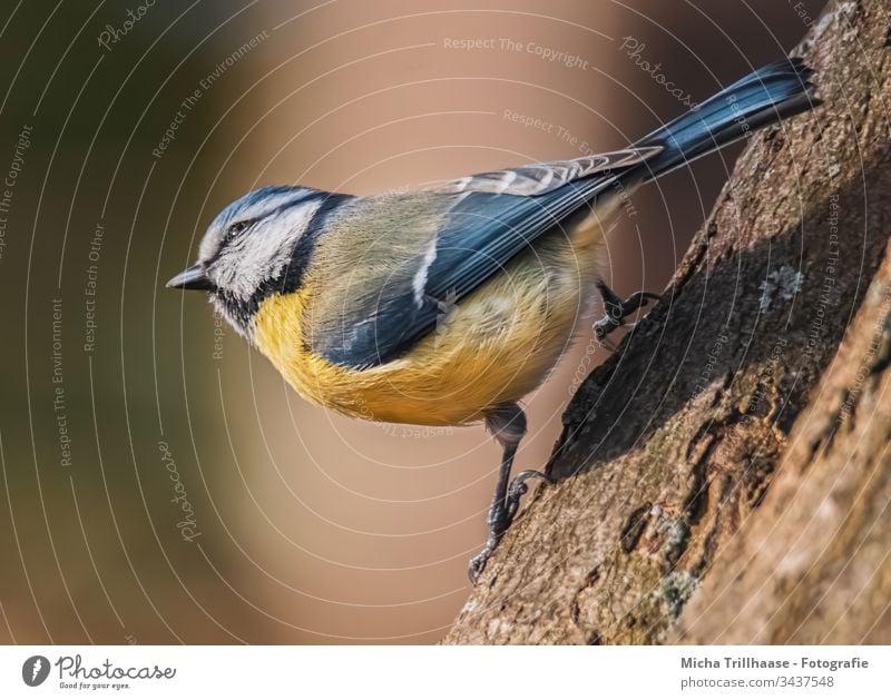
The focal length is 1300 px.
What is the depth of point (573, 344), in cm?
21.2
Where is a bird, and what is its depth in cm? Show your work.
Pixel: (457, 276)
Endpoints: (261, 352), (818, 102)
Size in the image = √((818 - 261)² + (352 - 102)²) = 611 px
Real size ≈ 9.9 cm
Distance = focal length × real size / size in the image = 1300 × 9.9 / 611 = 21.1 cm
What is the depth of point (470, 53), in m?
0.221
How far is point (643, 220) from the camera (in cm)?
21.3
